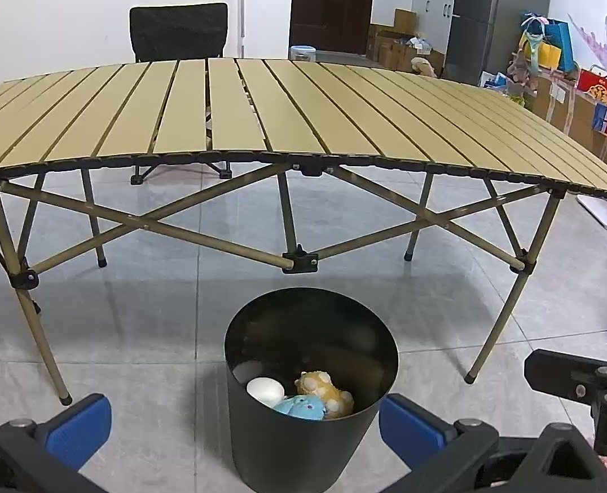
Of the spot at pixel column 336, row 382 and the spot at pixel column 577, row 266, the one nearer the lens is the spot at pixel column 336, row 382.
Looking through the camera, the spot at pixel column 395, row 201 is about 0.53 m away.
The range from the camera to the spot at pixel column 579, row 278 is 1.22 m.
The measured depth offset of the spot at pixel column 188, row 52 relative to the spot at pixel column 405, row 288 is 0.36 m.
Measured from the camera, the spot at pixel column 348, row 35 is 4.04 m away.
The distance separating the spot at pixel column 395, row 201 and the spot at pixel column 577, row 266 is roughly 1.17 m.
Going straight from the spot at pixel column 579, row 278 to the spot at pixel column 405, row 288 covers 0.72 m.
